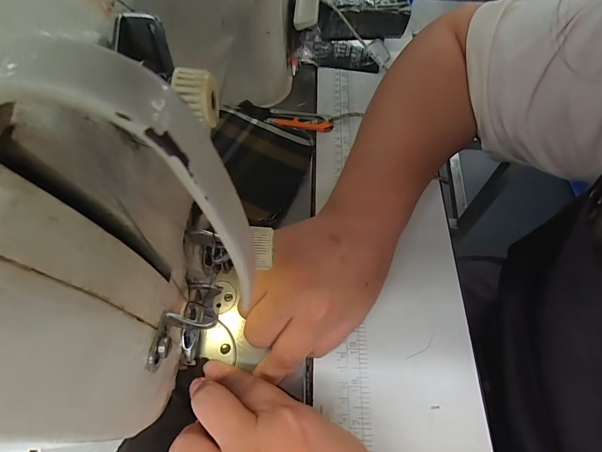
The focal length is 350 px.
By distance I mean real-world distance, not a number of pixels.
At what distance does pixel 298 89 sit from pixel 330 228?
0.212 m

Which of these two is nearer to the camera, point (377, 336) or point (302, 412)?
point (302, 412)

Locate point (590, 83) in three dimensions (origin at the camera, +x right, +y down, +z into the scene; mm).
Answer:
(183, -90, 221)

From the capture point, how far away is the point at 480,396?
241mm

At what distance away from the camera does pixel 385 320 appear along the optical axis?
0.880 ft

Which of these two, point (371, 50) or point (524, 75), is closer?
point (524, 75)

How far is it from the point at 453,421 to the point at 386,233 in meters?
0.134

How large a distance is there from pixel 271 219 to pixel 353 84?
0.197 meters

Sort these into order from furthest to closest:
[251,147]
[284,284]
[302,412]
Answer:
[251,147] → [284,284] → [302,412]

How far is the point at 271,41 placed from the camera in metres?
0.324

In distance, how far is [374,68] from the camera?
39.3 centimetres

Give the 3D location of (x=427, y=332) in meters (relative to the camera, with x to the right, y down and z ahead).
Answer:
(0.095, 0.080, 0.263)

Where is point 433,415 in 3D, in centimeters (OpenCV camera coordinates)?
(9.0, 12.9, 23.8)

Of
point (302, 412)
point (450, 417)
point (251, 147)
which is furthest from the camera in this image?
point (251, 147)

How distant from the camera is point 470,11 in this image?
11.78 inches

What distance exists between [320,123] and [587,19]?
0.691 ft

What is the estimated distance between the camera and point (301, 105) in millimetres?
375

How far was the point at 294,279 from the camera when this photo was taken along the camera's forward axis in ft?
0.711

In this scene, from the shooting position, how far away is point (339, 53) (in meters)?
0.393

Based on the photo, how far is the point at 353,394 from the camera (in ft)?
0.800

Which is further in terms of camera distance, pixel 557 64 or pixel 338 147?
pixel 338 147

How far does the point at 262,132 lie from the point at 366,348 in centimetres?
22.4

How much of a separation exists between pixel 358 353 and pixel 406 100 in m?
0.211
